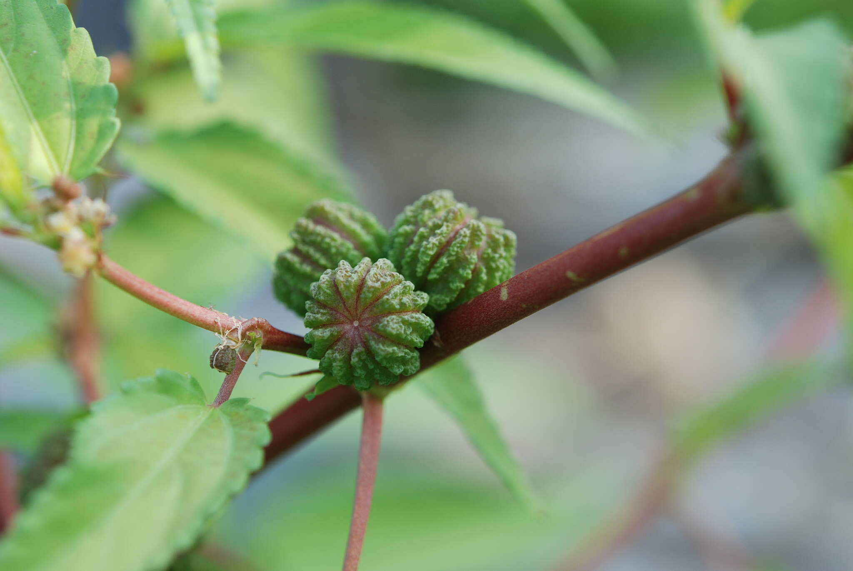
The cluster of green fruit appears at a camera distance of 10.4 centimetres.
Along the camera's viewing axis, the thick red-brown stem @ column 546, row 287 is 10.3 centimetres out.
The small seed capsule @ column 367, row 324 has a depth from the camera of 10.4 centimetres.
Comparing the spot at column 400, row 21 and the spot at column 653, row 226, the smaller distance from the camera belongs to the spot at column 653, row 226.
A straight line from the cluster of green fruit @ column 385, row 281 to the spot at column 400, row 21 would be 6.3 centimetres long.
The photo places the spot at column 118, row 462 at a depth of 9.5 centimetres.
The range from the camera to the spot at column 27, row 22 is 10.5 centimetres.
